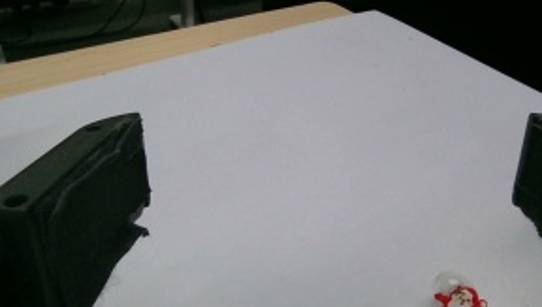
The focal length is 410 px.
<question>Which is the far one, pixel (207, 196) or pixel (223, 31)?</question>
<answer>In this photo, of pixel (207, 196) and pixel (223, 31), the more distant one is pixel (223, 31).</answer>
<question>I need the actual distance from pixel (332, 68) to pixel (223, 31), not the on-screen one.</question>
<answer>The straight-line distance between pixel (332, 68) and pixel (223, 31) is 16.5 centimeters.</answer>
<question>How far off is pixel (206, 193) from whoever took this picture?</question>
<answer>From the viewpoint of this photo, pixel (206, 193) is 29.6 centimeters away.</answer>
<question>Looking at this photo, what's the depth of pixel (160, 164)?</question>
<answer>Pixel (160, 164) appears at a camera distance of 31.5 centimeters.</answer>
